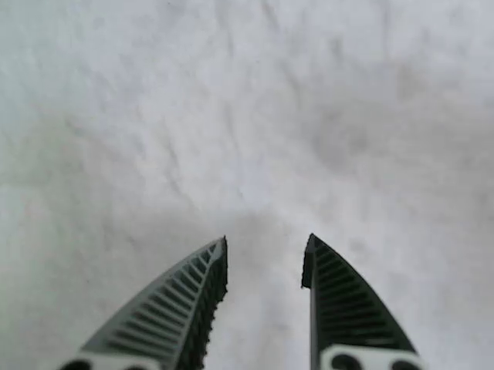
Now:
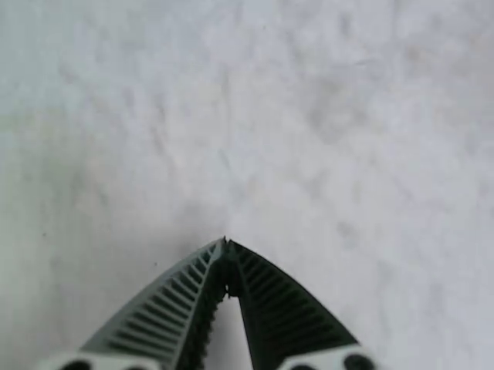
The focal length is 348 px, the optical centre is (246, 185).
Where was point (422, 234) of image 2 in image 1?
[427, 243]
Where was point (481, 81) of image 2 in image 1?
[472, 91]
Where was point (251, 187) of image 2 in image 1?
[267, 217]
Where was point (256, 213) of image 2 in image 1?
[275, 239]
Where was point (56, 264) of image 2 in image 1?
[104, 303]
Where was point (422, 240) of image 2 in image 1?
[427, 248]
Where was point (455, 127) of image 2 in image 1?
[450, 140]
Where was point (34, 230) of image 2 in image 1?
[77, 276]
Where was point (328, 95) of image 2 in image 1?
[327, 121]
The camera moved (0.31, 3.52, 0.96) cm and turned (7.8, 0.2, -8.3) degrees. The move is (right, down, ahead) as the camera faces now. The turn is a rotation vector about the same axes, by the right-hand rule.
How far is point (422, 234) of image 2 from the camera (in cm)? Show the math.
Same point in image 1: (427, 243)
Lens distortion: small
Without the rotation = (427, 243) rotated by (-7.8, -0.2, 8.3) degrees = (418, 320)
Shift in y = 320 − 234 = 86 px
Pixels from centre = 320 − 185 = 135 px
Depth = (focal length × move down − pixels from centre × move ahead) ÷ shift = (348 × 3.52 − 135 × 0.96) ÷ 86 = (1224.96 − 129.6) ÷ 86 = 1095.36 ÷ 86 = 12.7 cm
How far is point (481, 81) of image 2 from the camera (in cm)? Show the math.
Same point in image 1: (472, 91)
Lens distortion: small
Without the rotation = (472, 91) rotated by (-7.8, -0.2, 8.3) degrees = (473, 173)
Shift in y = 173 − 81 = 92 px
Pixels from centre = 173 − 185 = -12 px
Depth = (focal length × move down − pixels from centre × move ahead) ÷ shift = (348 × 3.52 − (-12) × 0.96) ÷ 92 = (1224.96 − (-11.52)) ÷ 92 = 1236.48 ÷ 92 = 13.4 cm
